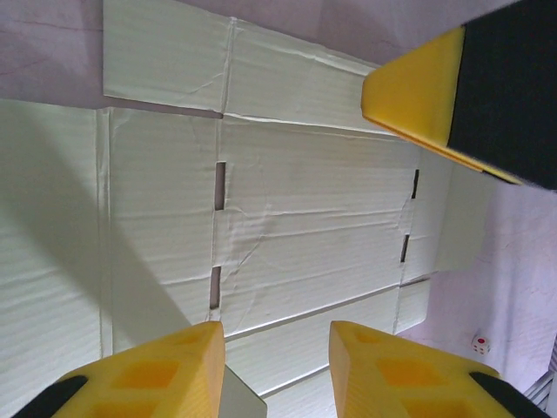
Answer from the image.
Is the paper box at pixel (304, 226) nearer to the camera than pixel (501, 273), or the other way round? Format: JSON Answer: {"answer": "paper box at pixel (304, 226)"}
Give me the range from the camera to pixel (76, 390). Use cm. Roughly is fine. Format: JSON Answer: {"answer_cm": 6}
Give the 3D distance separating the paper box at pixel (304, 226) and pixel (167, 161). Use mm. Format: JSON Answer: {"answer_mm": 79}
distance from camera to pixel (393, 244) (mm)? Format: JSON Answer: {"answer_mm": 230}
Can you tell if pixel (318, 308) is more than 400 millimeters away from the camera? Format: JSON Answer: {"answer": false}
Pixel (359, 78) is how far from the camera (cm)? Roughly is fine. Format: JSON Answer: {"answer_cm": 18}
